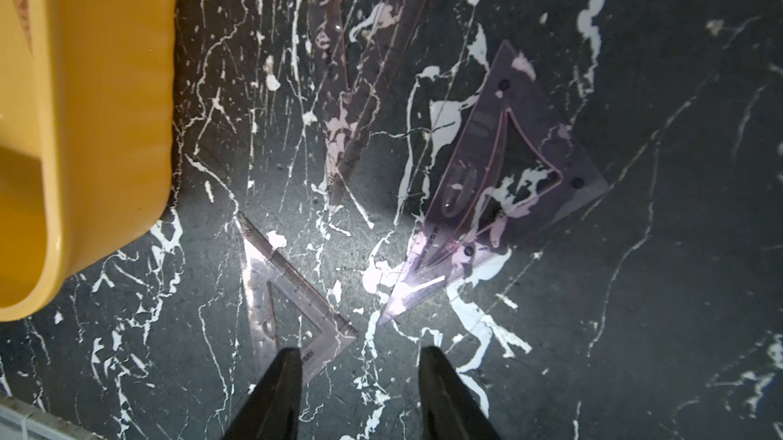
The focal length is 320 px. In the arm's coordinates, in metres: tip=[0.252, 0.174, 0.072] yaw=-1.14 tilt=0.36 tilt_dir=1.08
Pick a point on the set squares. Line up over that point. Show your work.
Set squares: pixel (544, 127)
Going straight down, the gripper lands at: (391, 271)
Error right in the picture: about 0.061 m
Error up in the picture: about 0.065 m
Picture right, in the arm's axes = (cos(yaw), sin(yaw)) = (cos(-1.14), sin(-1.14)) = (0.418, -0.909)
Picture up, in the arm's axes = (-sin(yaw), cos(yaw)) = (0.909, 0.418)
Move = error right * picture right + error up * picture up = 0.061 * (0.418, -0.909) + 0.065 * (0.909, 0.418) = (0.085, -0.028) m
Goal = tip + move = (0.252, 0.174) + (0.085, -0.028) = (0.337, 0.146) m
Length of the move = sqrt(0.085^2 + (-0.028)^2) = 0.089 m
Lined up to begin with (within 0.02 m)? 0.089 >= 0.02, so no
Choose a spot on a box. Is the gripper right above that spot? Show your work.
Box: pixel (109, 44)
Going straight down, the gripper lands at: (391, 271)
Error right in the picture: about -0.098 m
Error up in the picture: about 0.093 m
Picture right, in the arm's axes = (cos(yaw), sin(yaw)) = (cos(-1.14), sin(-1.14)) = (0.418, -0.909)
Picture up, in the arm's axes = (-sin(yaw), cos(yaw)) = (0.909, 0.418)
Move = error right * picture right + error up * picture up = -0.098 * (0.418, -0.909) + 0.093 * (0.909, 0.418) = (0.044, 0.128) m
Goal = tip + move = (0.252, 0.174) + (0.044, 0.128) = (0.296, 0.302) m
Length of the move = sqrt(0.044^2 + 0.128^2) = 0.135 m
Lined up (within 0.02 m)? 0.135 >= 0.02, so no
